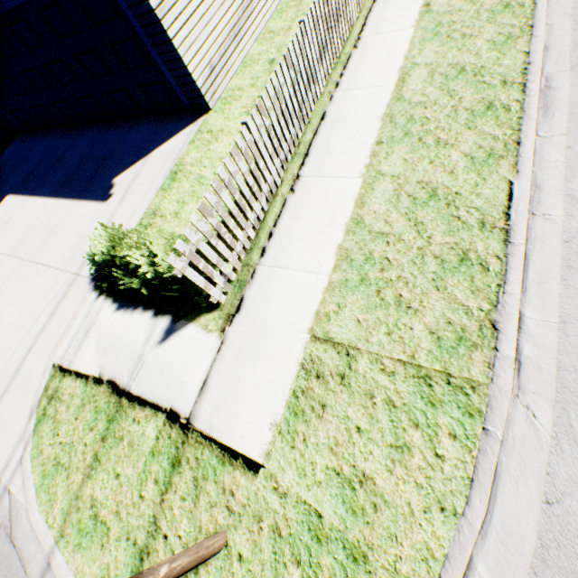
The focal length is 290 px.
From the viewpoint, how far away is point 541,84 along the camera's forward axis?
4.32 meters

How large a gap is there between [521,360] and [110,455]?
500 centimetres

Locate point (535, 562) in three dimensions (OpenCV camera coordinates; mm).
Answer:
(1929, 2142, 2266)

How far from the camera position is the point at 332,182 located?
15.3 ft

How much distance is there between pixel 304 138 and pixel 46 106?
32.4 ft

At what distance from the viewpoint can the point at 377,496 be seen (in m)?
2.71

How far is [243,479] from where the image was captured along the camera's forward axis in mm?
3152

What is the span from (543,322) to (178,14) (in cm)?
838

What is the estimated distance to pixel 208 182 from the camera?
235 inches

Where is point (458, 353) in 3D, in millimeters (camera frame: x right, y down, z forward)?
(1761, 672, 3006)

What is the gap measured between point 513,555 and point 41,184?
12450 millimetres

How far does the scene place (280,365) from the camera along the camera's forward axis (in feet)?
11.8

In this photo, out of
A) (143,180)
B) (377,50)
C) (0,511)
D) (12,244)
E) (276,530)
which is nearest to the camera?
(276,530)

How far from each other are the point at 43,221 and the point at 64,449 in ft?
20.6

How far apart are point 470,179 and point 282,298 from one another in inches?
118

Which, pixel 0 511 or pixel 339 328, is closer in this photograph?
pixel 339 328

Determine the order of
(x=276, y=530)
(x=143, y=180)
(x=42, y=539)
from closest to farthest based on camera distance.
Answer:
(x=276, y=530)
(x=42, y=539)
(x=143, y=180)

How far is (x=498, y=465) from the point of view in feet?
8.50

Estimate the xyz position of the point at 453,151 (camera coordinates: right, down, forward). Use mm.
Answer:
(2370, -1981, 4156)

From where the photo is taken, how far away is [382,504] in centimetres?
267

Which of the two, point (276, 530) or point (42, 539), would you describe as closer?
point (276, 530)

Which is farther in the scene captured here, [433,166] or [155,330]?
[155,330]

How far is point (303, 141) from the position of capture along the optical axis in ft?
17.6
